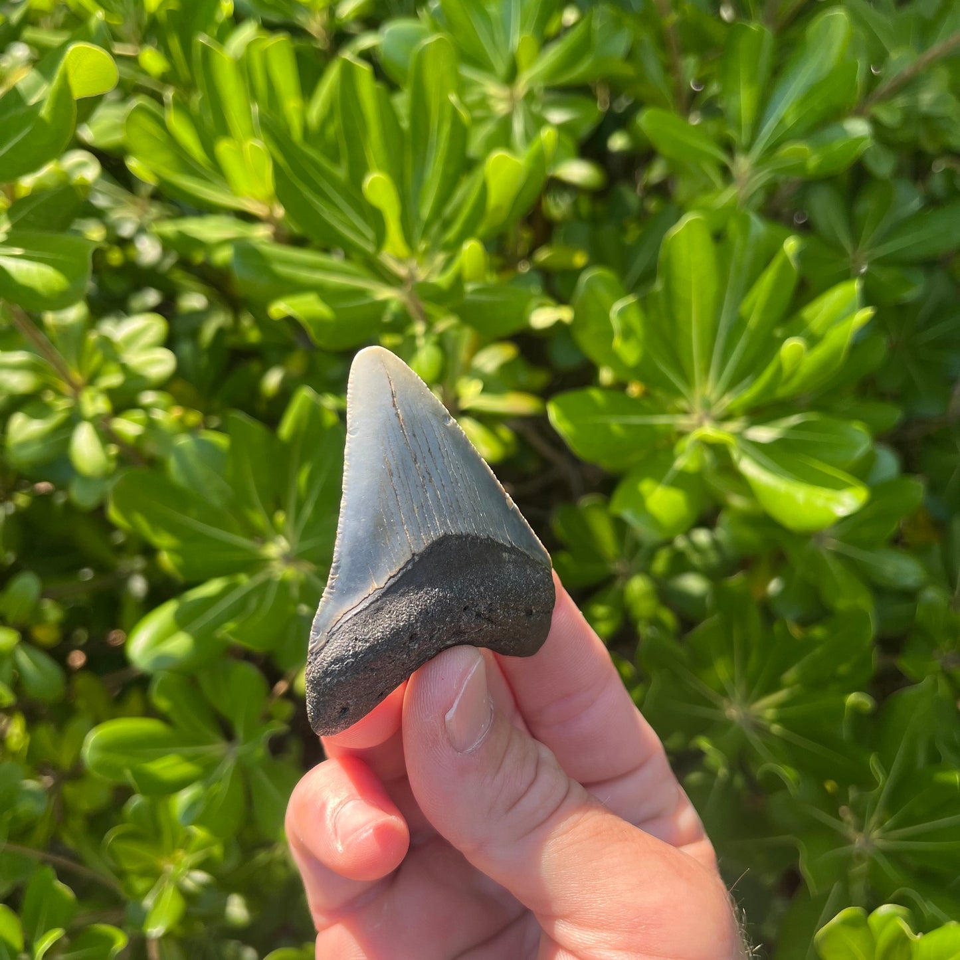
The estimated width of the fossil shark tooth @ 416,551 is 4.2 cm.
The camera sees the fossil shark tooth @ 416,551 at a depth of 20.9 cm.
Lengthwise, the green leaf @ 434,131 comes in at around 5.2 cm.
